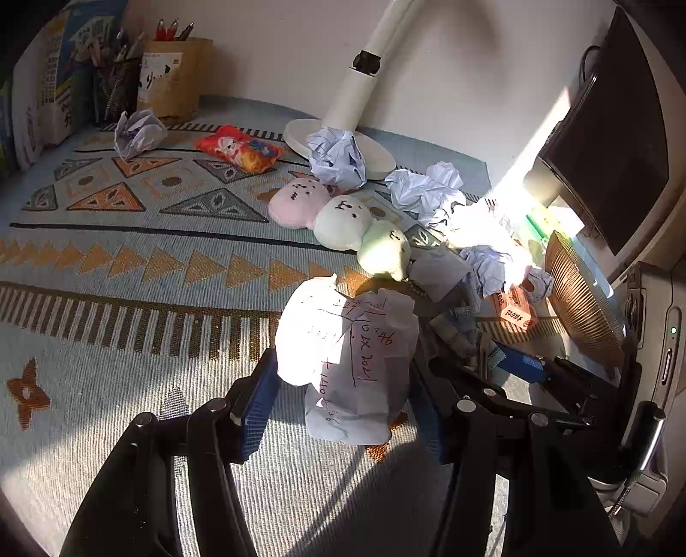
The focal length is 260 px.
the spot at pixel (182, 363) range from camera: 10.8 cm
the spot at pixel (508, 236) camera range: 25.2 cm
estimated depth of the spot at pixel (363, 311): 9.5 cm
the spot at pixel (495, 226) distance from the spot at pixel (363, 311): 24.2 cm
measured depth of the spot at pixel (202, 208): 17.3 cm
